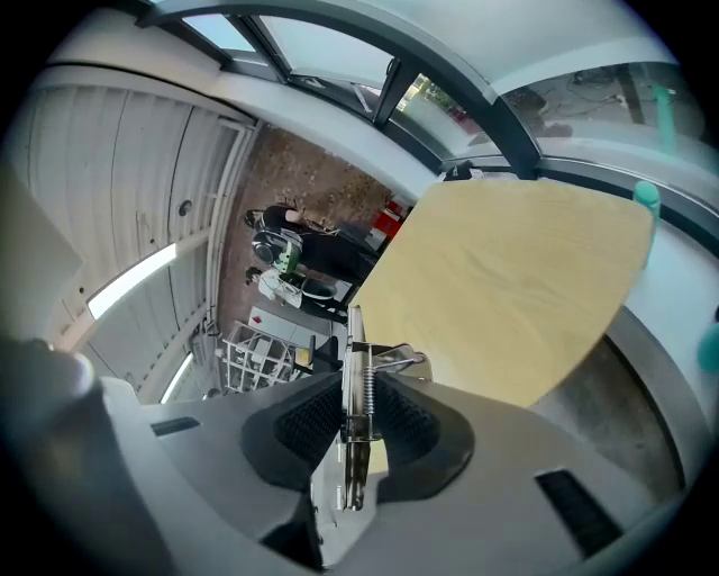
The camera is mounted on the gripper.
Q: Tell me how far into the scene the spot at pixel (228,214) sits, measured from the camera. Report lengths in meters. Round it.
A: 2.3 m
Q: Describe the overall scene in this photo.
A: A fisheye view, tilted sideways, looks past a gripper with dark textured pads towards a smooth, pale wooden surface. Behind it is an indoor space with people, equipment and a ceiling with bright strip lights. Dark-framed windows run along the top and right.
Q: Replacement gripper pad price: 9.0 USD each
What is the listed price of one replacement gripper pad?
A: 9.0 USD
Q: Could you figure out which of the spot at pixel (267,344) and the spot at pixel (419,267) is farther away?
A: the spot at pixel (267,344)
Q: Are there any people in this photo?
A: Yes, there are people in the background.
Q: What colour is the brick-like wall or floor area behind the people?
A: Reddish brown
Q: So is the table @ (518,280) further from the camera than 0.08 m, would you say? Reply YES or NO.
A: YES
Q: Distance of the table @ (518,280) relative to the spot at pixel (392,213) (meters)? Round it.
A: 2.3 m
